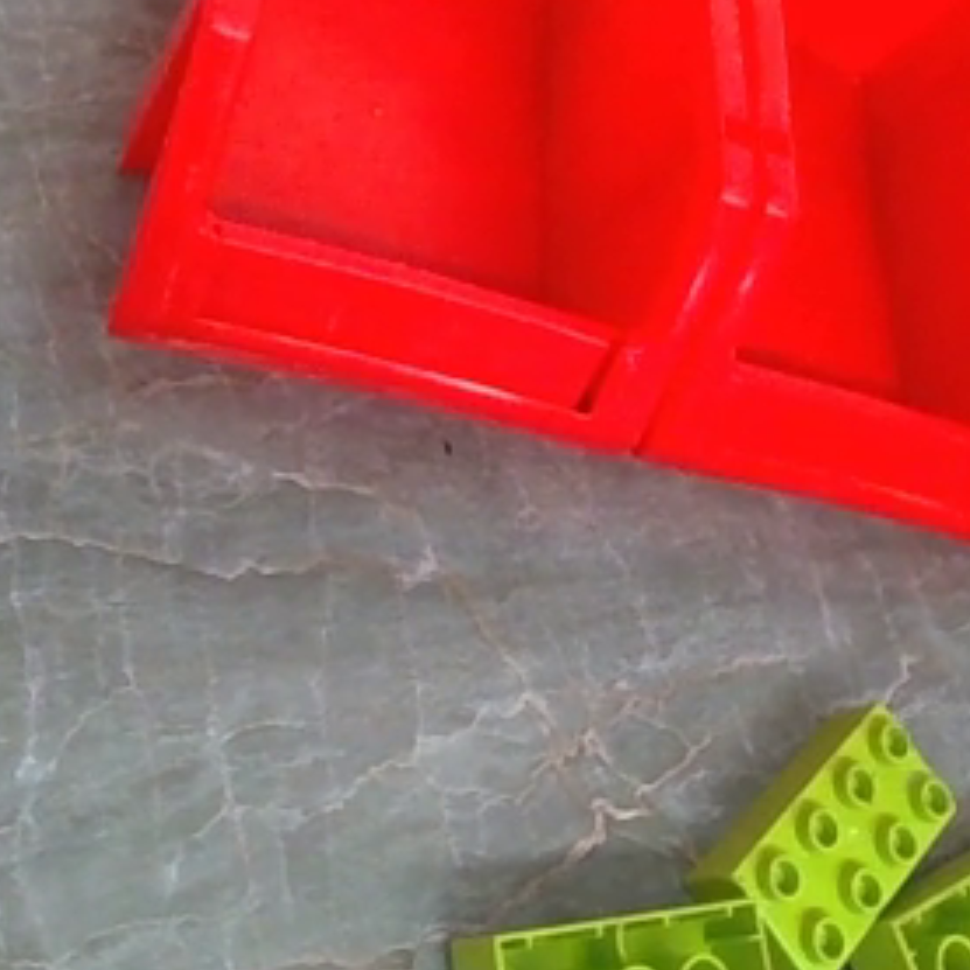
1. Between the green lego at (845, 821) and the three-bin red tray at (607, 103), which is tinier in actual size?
The green lego
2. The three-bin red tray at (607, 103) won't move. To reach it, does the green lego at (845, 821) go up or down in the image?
Up
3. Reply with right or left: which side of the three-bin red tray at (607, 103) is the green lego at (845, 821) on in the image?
Right
